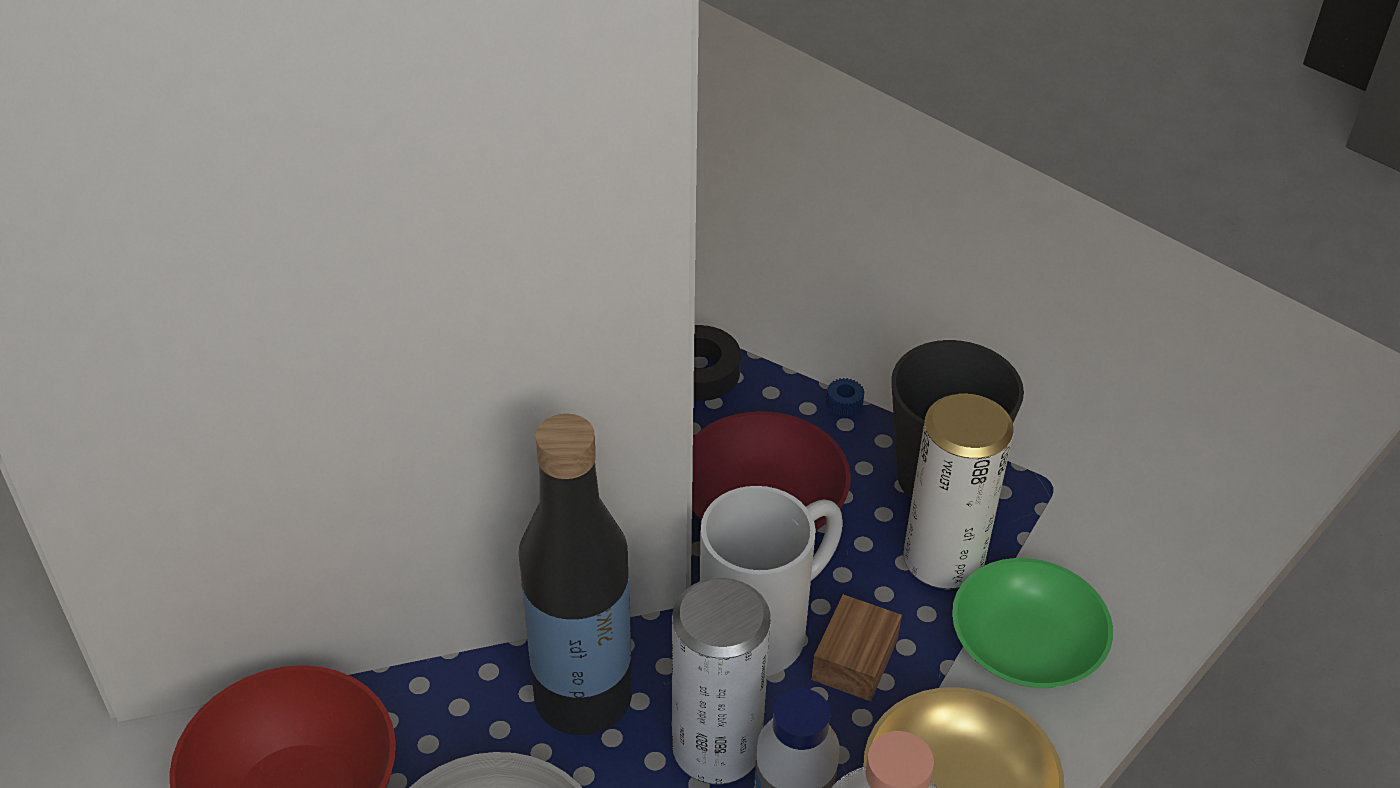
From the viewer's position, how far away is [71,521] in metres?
0.841

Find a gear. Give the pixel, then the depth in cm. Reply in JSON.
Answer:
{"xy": [839, 395], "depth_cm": 114.9}

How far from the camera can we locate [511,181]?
0.761m

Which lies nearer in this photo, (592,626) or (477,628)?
(592,626)

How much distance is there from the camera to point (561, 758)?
0.953 metres

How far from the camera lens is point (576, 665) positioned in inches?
35.94

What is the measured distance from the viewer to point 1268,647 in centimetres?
210.9

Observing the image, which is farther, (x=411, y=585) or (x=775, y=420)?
(x=775, y=420)

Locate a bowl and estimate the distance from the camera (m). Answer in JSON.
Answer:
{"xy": [768, 460], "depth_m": 1.114}

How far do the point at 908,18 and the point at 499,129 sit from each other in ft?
8.330

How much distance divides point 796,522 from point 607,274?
23.1 cm

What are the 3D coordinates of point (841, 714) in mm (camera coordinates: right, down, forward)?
(86, 194, 977)

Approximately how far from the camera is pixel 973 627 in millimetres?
1013

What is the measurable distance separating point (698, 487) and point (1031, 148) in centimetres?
193.5

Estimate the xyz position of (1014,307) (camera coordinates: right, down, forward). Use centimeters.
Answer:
(24.1, -6.6, 123.7)

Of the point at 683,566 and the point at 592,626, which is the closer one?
the point at 592,626

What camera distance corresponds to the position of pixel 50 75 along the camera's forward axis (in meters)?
0.662

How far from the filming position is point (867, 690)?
3.206ft

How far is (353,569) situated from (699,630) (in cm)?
21.2
